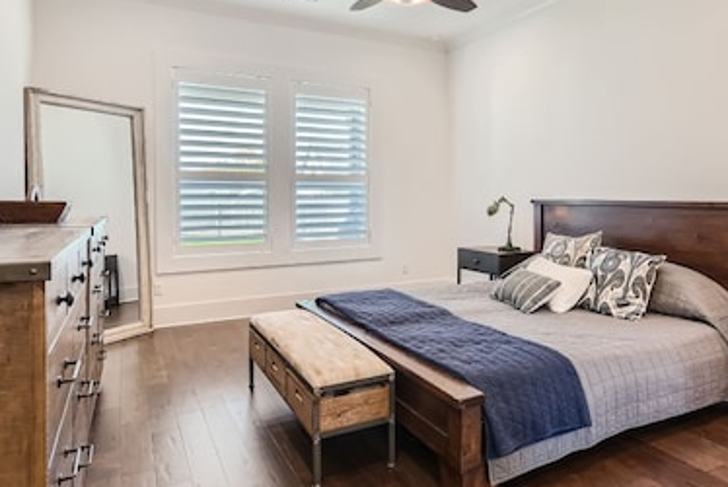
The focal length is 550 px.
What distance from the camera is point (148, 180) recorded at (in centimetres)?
531

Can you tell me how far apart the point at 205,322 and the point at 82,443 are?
323cm

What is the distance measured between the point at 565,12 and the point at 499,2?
0.65 m

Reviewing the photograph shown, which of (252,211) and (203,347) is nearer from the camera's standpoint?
(203,347)

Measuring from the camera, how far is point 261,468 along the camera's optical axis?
8.80 feet

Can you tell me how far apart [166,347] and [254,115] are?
231 centimetres

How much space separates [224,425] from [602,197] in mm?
3221

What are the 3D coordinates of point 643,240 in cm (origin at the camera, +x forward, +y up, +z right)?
(378, 2, 207)

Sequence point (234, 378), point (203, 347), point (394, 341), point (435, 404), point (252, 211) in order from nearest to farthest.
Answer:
point (435, 404) < point (394, 341) < point (234, 378) < point (203, 347) < point (252, 211)

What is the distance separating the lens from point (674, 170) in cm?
367

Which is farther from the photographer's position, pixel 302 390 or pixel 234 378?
pixel 234 378

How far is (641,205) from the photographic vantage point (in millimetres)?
3789

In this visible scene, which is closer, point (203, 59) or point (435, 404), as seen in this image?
point (435, 404)

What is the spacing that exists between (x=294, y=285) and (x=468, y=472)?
3.94 m

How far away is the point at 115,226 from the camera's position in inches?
200

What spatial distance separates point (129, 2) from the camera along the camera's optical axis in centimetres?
511

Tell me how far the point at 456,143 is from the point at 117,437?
4.58 m

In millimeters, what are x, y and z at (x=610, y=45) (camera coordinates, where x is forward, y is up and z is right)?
(4130, 1624, 2023)

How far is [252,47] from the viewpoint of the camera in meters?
5.56

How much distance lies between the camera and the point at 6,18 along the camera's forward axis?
3734 mm

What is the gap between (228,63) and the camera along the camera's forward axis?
548cm

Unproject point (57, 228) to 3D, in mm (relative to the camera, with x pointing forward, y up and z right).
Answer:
(2419, 73, -1197)

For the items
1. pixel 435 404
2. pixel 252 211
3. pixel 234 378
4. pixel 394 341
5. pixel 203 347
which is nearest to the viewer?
pixel 435 404
